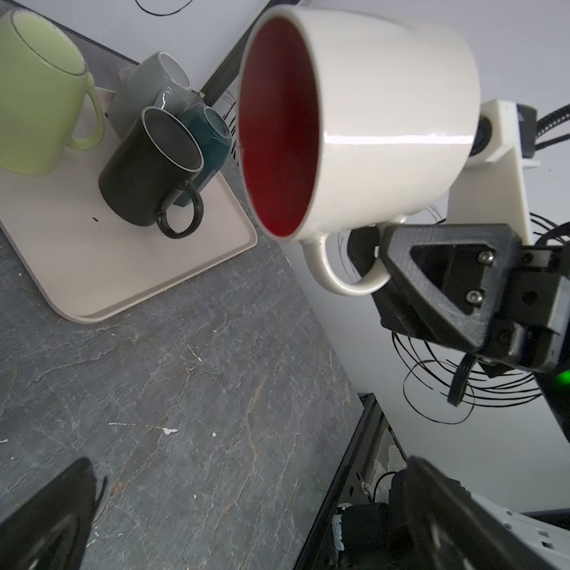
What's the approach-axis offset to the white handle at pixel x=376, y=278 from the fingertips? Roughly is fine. 8 cm
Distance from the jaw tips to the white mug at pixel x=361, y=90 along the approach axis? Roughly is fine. 7 cm
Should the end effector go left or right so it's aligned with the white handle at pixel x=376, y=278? right
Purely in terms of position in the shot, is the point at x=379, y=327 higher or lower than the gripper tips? higher
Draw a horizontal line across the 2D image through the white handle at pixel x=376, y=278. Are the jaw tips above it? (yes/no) no
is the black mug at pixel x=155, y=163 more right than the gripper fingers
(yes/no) no
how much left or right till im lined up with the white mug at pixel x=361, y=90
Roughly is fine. right: 4 cm
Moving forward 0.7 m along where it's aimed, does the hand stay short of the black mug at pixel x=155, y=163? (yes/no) no
